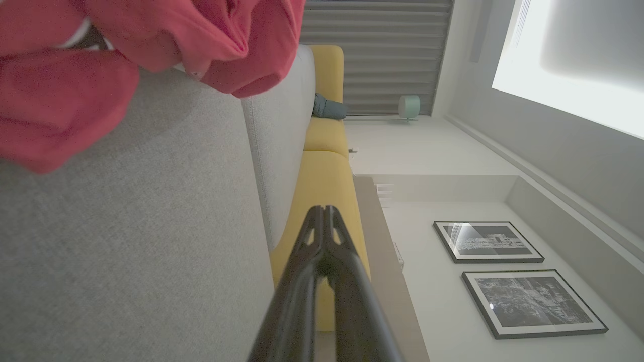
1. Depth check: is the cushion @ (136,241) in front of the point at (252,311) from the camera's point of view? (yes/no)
Yes
